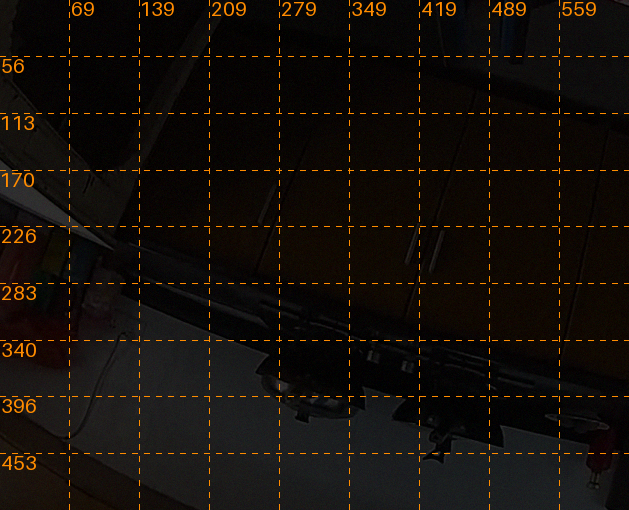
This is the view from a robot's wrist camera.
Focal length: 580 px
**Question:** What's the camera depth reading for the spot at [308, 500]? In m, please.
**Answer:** 1.76 metres

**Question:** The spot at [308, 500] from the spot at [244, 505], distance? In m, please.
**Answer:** 0.22 metres

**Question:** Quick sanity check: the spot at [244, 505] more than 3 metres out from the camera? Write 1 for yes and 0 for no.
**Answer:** 0

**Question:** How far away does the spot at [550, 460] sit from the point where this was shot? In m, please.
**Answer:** 1.66 metres

